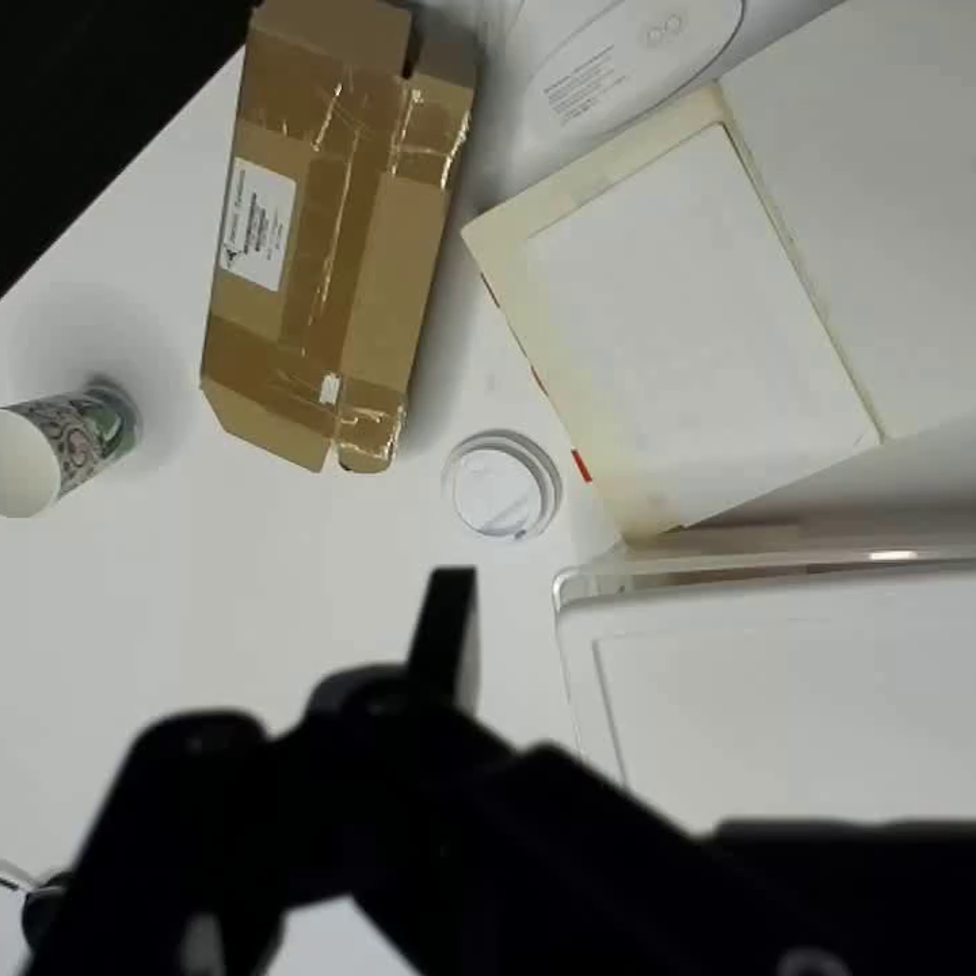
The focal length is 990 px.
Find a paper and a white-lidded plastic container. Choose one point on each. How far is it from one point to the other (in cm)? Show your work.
Paper: at (698, 305), depth ≈ 60.8 cm
White-lidded plastic container: at (834, 692), depth ≈ 59.0 cm
Gap in the image plane ≈ 24.5 cm
Depth gap = 60.8 − 59.0 = 1.8 cm
Distance = √(gap in the image plane² + depth gap²) = √(24.5² + 1.8²) = 24.6 cm
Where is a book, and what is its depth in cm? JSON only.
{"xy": [956, 204], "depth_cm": 55.3}
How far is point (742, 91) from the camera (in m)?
0.558
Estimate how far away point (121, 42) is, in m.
1.477
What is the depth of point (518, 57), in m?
0.620
